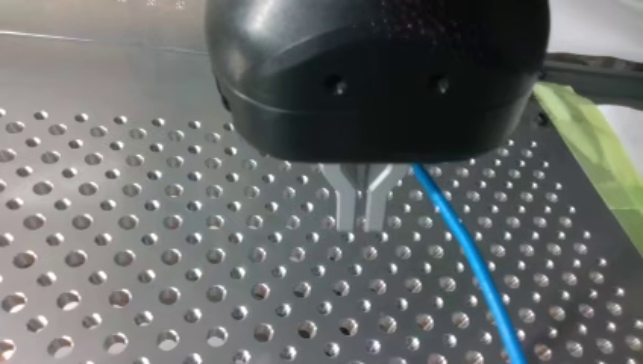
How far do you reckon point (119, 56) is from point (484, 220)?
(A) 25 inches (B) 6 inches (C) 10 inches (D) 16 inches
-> (C) 10 inches
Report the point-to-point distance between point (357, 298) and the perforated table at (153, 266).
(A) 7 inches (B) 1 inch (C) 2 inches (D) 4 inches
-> (D) 4 inches
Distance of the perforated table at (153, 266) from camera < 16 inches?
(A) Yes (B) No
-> (A) Yes
